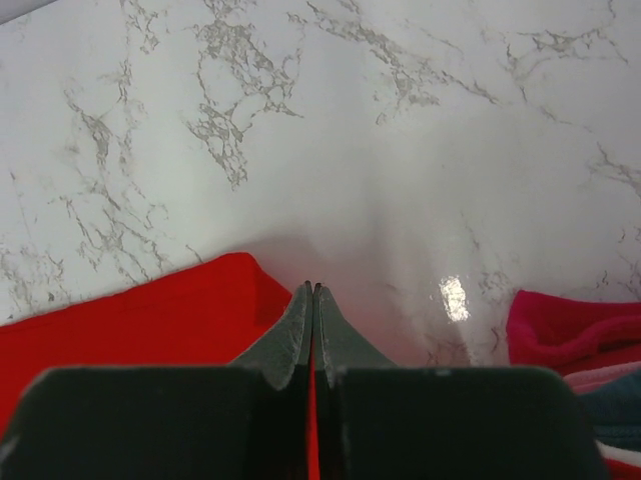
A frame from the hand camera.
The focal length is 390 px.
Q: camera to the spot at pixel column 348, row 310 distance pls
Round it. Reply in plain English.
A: The camera sees the spot at pixel column 348, row 310 at a depth of 9 inches.
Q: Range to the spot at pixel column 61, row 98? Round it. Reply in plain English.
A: Along the camera's viewing axis, the spot at pixel column 61, row 98 is 10 inches out.
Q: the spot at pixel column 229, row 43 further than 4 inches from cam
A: yes
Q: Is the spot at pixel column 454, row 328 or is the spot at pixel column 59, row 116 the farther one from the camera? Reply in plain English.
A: In terms of distance to the camera, between the spot at pixel column 454, row 328 and the spot at pixel column 59, row 116 the larger belongs to the spot at pixel column 59, row 116.
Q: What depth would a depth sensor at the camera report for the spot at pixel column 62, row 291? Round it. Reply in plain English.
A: Seen from the camera, the spot at pixel column 62, row 291 lies at a depth of 10 inches.
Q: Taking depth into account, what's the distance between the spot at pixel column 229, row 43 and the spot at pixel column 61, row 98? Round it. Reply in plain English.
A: As the crow flies, the spot at pixel column 229, row 43 to the spot at pixel column 61, row 98 is 5 inches.
